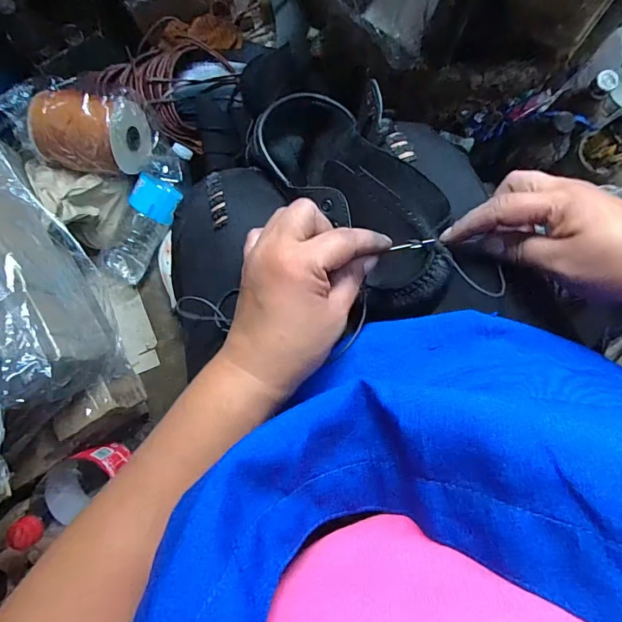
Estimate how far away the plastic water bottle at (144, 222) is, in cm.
71.9
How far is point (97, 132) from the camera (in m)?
0.593
